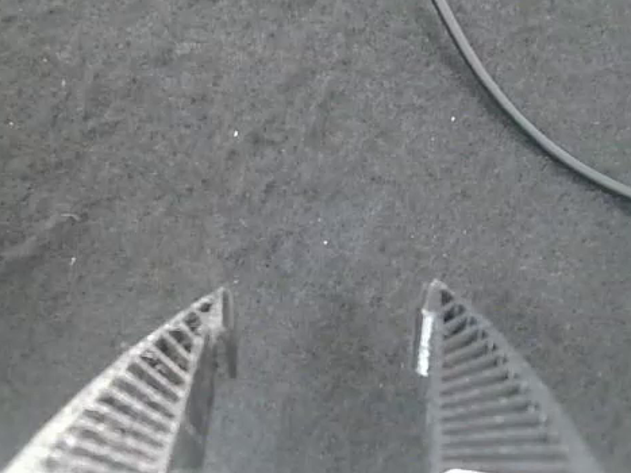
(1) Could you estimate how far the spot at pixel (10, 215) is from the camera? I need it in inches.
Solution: 6.1
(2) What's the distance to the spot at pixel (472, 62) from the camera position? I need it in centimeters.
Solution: 16.3
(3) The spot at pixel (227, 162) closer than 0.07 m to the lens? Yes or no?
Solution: No.
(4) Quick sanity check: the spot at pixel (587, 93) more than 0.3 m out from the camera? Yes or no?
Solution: No.
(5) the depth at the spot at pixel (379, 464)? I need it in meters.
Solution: 0.147
